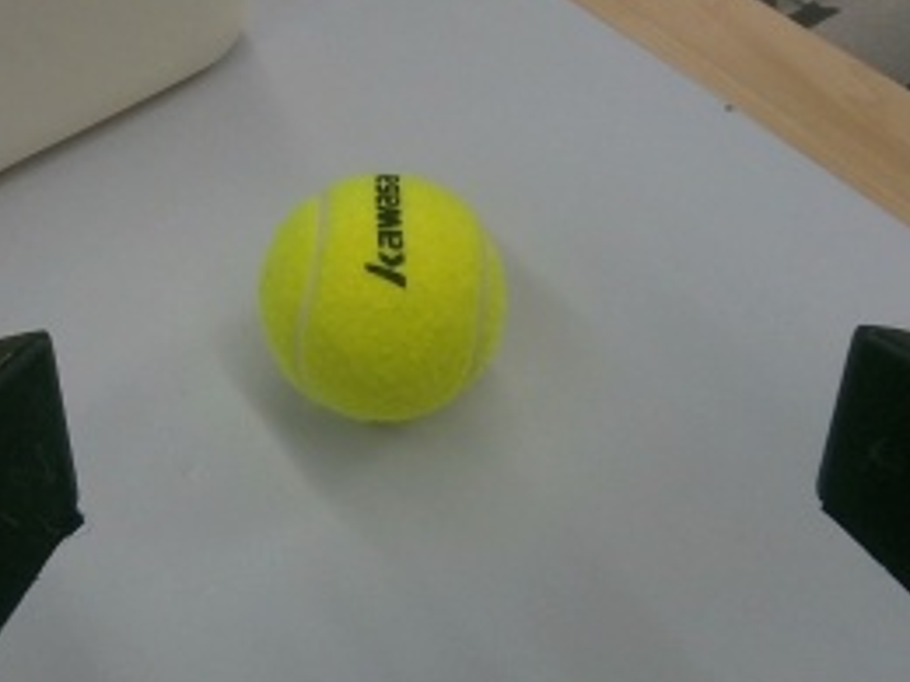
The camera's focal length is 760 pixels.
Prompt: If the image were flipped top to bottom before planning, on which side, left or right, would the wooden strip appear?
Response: right

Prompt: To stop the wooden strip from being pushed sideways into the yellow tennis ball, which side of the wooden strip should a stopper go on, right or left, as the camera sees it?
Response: left

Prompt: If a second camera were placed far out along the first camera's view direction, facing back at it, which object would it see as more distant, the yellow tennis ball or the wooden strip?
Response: the yellow tennis ball

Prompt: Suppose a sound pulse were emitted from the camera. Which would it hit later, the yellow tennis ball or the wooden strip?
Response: the wooden strip

